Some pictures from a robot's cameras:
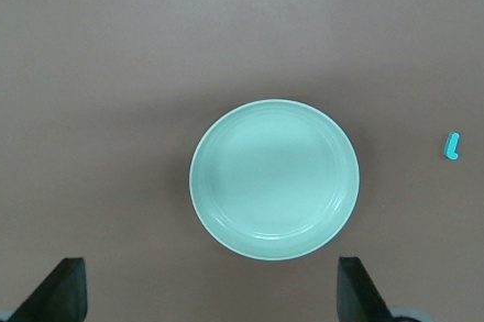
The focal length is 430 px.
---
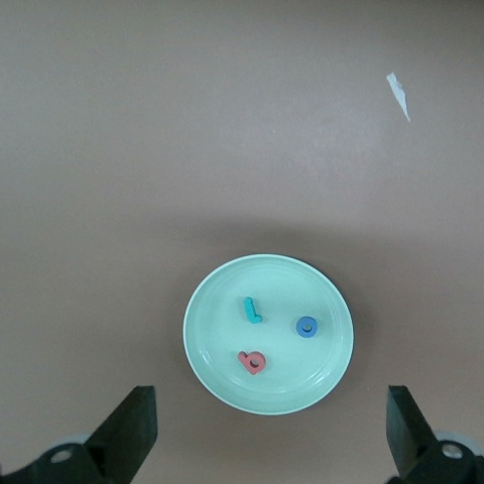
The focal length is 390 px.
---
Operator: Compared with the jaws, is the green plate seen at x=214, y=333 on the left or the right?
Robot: left
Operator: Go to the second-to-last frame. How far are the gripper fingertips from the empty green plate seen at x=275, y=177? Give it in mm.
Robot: 356
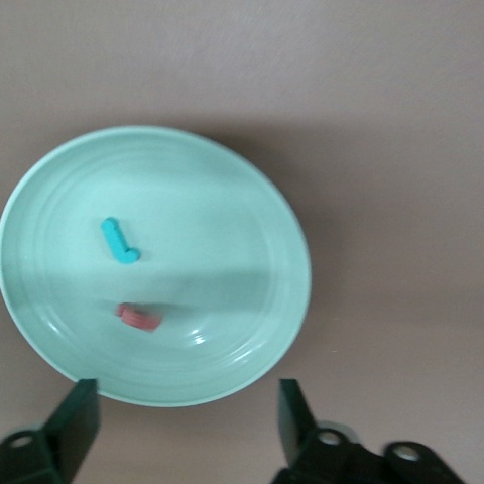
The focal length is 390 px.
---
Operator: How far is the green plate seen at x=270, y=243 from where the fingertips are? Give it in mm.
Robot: 112
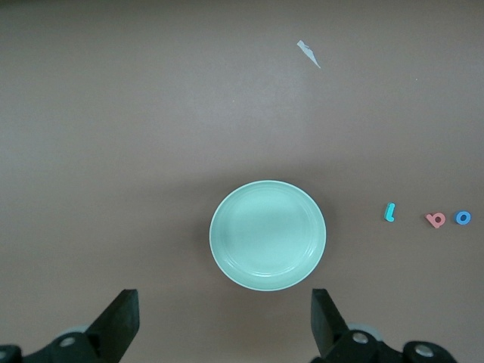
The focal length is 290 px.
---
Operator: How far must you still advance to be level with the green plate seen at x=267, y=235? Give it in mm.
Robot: 348
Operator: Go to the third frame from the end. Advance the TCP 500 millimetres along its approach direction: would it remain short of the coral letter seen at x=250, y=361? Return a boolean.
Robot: False
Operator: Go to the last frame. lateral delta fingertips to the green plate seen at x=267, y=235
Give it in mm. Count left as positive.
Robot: -51
